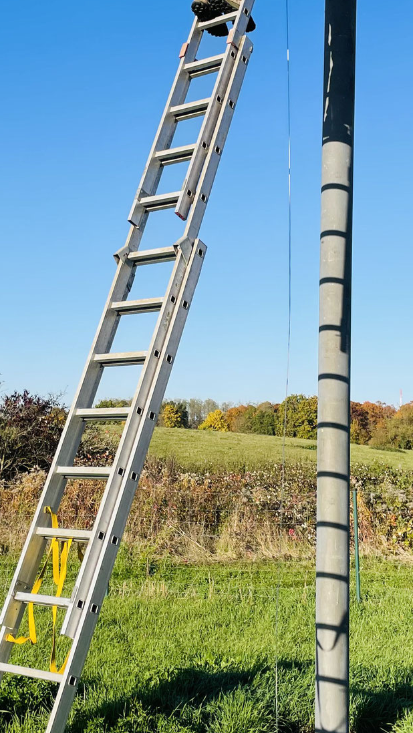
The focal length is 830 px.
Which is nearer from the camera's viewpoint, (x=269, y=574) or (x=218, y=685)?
(x=218, y=685)

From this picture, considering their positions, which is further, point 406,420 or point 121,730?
point 406,420

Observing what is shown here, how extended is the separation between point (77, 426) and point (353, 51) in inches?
117

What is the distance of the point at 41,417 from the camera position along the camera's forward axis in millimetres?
19829

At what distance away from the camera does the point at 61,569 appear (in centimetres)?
367

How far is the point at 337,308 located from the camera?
16.4 ft

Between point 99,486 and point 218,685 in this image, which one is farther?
point 99,486

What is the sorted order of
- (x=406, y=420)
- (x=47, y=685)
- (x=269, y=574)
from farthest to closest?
(x=406, y=420)
(x=269, y=574)
(x=47, y=685)

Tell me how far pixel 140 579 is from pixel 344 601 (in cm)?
723

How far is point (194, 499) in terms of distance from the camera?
48.8ft

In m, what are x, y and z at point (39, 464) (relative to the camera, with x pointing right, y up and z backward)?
(-4.03, -2.36, -20.05)

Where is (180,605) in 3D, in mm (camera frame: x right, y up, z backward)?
(-307, -2709, -9592)

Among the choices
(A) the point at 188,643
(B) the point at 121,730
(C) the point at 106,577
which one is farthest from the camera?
(A) the point at 188,643

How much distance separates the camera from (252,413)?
108 ft

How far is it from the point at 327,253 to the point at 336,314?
387 millimetres

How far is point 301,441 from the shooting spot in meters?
34.1

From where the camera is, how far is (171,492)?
1483 cm

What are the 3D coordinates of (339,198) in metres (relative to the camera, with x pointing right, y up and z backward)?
(0.80, 1.02, -5.06)

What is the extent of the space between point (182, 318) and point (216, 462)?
55.1 ft

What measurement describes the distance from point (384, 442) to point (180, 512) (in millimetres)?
18474

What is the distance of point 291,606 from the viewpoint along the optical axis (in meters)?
9.68

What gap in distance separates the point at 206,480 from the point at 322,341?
1163 cm

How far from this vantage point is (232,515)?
14.5m
